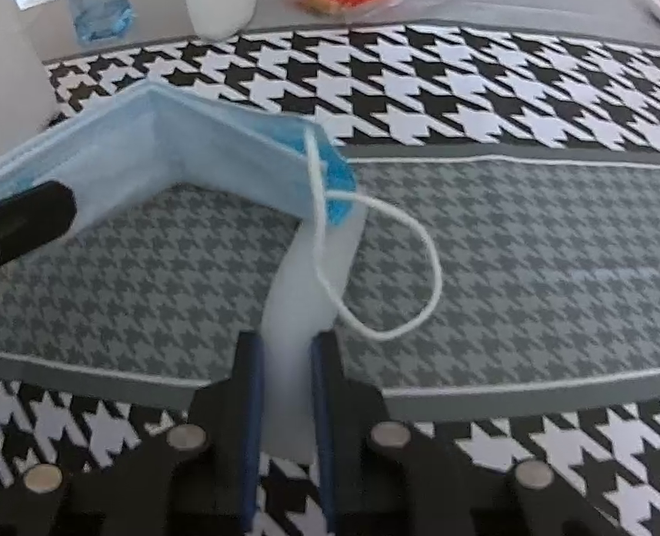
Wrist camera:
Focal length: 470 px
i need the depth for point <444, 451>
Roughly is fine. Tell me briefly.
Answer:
Its depth is about 8 cm.
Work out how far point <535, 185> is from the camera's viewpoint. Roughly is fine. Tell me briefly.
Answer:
That's 19 cm.
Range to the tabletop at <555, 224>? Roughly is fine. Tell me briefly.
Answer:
That's 18 cm.
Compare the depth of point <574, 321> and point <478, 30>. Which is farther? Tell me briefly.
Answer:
Point <478, 30> lies farther out.
